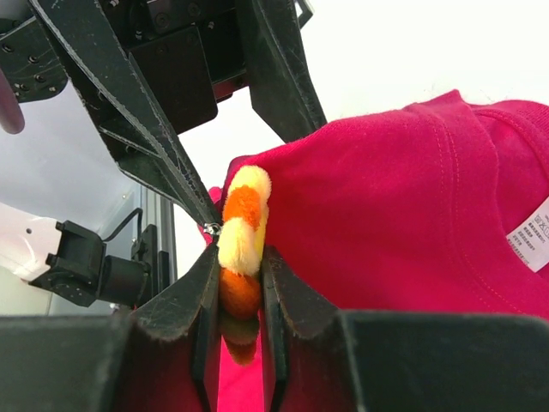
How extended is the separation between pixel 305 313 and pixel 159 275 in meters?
0.47

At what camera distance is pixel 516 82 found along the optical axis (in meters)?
0.24

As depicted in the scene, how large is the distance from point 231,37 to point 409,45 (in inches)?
7.95

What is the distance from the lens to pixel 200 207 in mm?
137

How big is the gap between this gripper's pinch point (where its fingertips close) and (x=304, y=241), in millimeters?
26

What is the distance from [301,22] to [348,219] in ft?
1.26

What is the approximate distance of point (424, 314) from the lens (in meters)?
0.04

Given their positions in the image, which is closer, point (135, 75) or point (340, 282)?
point (135, 75)

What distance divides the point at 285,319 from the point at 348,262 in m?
0.10

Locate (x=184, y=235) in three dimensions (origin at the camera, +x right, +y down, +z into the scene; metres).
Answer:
(-0.123, 0.040, 0.504)

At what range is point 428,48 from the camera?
303 mm

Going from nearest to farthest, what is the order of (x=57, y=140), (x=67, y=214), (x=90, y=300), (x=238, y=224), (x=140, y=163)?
(x=238, y=224), (x=140, y=163), (x=90, y=300), (x=57, y=140), (x=67, y=214)

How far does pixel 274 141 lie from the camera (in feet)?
1.38

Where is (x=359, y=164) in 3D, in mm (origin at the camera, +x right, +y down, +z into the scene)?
(33, -16, 148)

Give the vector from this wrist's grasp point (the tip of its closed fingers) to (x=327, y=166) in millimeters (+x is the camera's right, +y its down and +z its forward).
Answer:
(33, -33, -3)

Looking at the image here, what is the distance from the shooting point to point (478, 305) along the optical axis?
0.17 metres

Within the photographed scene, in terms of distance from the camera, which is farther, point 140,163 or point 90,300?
point 90,300

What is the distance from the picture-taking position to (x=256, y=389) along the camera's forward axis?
1.005 feet

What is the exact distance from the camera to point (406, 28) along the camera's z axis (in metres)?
0.33

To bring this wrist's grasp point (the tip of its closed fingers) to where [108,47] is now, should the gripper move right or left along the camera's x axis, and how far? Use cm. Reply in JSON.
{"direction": "left", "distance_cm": 4.6}

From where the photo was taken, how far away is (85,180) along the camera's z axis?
733 millimetres

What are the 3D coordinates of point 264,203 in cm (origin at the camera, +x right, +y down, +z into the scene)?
(-0.3, -0.1, 12.1)

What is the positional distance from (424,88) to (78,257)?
419 millimetres

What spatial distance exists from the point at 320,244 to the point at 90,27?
11.9cm

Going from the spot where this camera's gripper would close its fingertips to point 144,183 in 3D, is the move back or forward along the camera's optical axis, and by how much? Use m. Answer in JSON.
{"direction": "forward", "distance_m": 0.022}

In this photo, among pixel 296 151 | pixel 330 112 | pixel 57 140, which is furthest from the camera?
pixel 57 140

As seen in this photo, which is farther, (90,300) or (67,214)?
(67,214)
